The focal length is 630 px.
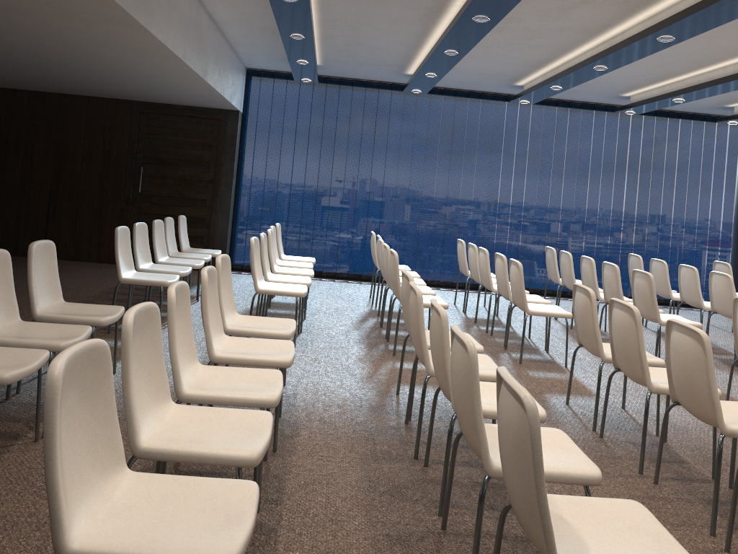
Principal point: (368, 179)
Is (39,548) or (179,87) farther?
(179,87)

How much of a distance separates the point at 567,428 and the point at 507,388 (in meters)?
2.58

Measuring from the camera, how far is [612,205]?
10119 millimetres

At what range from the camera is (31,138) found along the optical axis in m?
9.35

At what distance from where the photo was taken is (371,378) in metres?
4.77

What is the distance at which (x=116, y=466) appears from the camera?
74.7 inches

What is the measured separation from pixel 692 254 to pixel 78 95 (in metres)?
9.89

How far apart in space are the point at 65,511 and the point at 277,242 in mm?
6419

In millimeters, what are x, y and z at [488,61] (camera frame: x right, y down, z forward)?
(1487, -1466, 7876)

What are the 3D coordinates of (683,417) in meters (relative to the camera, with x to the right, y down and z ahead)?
(2.24, 1.69, 4.50)

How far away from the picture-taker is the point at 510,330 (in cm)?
711

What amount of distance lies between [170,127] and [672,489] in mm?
8114

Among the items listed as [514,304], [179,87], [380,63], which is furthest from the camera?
[380,63]

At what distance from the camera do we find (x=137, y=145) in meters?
9.48

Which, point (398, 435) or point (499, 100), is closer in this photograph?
point (398, 435)

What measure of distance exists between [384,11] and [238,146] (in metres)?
4.46

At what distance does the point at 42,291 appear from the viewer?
408cm

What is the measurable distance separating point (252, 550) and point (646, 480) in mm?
2162

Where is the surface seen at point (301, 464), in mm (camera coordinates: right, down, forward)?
(-339, 1436, 3178)

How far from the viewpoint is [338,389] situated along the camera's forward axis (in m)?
4.42

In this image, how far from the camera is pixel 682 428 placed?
4.26 meters

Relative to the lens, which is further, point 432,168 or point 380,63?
point 432,168

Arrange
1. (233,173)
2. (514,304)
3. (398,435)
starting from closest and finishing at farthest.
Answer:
(398,435) → (514,304) → (233,173)
